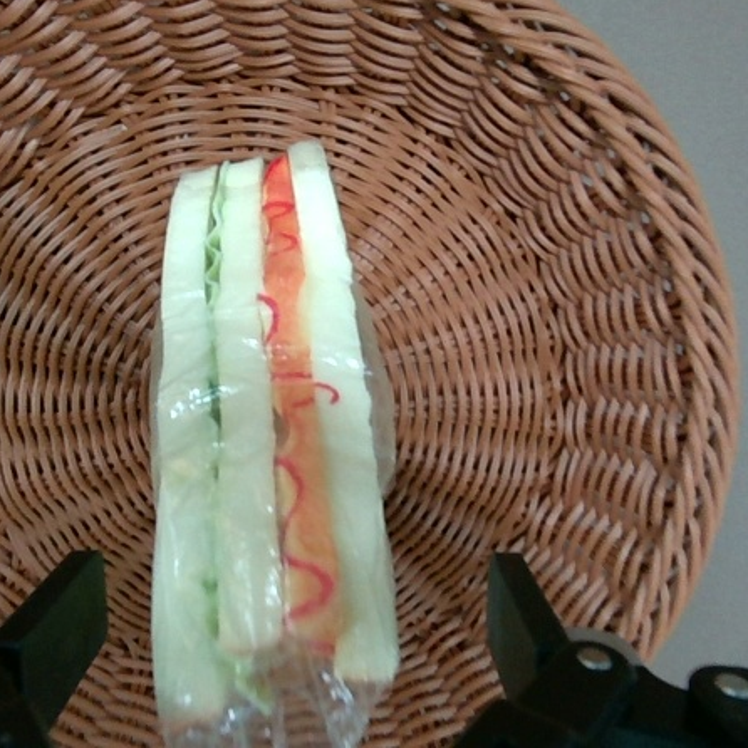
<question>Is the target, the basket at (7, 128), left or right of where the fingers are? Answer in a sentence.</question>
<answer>To bring the tool in line with the basket at (7, 128), nudge it left.</answer>
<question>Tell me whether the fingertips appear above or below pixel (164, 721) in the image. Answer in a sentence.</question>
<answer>In the image, the fingertips are above pixel (164, 721).</answer>
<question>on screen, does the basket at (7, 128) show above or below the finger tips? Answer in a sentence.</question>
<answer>The basket at (7, 128) appears above the finger tips in the picture.</answer>
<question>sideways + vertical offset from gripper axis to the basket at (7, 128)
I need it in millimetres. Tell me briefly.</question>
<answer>It's 95 millimetres to the left and 115 millimetres up.</answer>
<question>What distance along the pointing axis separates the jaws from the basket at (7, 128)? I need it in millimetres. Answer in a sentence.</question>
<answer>The remaining forward travel before the fingers are even with the basket at (7, 128) is 60 millimetres.</answer>
